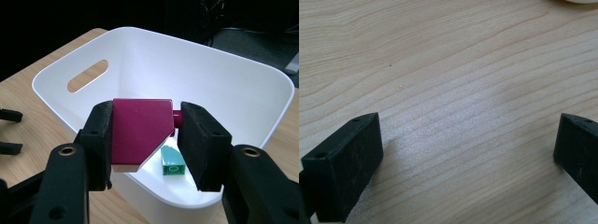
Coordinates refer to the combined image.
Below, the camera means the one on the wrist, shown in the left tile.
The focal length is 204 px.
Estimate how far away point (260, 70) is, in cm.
21.4
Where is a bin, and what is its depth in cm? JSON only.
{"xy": [213, 84], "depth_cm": 26.8}
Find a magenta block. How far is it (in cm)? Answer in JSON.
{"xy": [138, 134], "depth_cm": 9.6}
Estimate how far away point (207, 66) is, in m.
0.259
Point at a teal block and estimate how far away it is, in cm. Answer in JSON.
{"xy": [172, 162], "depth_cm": 27.6}
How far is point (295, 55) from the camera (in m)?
1.317
